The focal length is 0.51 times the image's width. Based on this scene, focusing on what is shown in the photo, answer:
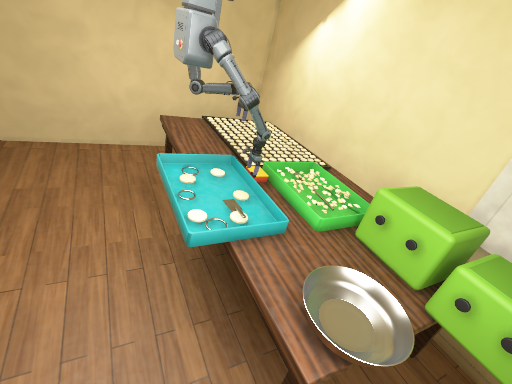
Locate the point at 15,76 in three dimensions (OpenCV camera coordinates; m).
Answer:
(-2.588, -1.243, 2.926)

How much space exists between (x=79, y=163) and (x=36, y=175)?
1.475ft

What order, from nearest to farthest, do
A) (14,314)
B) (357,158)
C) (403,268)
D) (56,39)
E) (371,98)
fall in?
(403,268) < (14,314) < (371,98) < (357,158) < (56,39)

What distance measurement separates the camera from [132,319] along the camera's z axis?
1.732 m

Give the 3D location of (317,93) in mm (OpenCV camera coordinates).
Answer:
(714, -1143, 3155)

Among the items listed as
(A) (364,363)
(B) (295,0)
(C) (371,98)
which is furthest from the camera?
(B) (295,0)

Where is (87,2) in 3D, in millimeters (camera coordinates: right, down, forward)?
(-1774, -1995, 2862)

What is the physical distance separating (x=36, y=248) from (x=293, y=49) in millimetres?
3425

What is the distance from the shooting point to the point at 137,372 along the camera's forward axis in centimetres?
148.9

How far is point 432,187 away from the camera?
2.103 m

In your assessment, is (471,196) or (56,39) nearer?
(471,196)

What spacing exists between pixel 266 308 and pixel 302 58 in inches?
123.47

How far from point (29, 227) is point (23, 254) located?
310 mm

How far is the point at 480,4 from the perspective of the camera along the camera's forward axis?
1.789m

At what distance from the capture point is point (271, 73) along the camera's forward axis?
396.6 cm

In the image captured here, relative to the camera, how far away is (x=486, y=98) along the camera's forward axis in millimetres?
1784

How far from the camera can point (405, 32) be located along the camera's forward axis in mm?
2229

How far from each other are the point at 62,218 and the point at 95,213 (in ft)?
0.813

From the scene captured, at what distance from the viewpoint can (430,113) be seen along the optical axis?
2.090m

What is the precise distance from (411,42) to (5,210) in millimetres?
3608

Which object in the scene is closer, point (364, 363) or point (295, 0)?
point (364, 363)

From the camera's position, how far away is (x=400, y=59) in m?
2.276

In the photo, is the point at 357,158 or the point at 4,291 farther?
the point at 357,158
